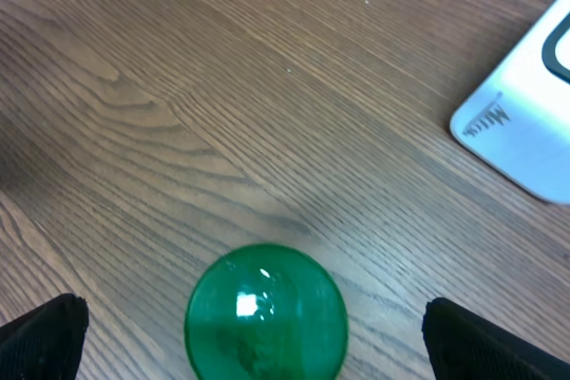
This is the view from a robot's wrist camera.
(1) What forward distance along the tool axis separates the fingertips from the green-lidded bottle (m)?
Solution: 0.027 m
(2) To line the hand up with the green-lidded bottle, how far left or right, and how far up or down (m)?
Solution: Right: 0.002 m; down: 0.028 m
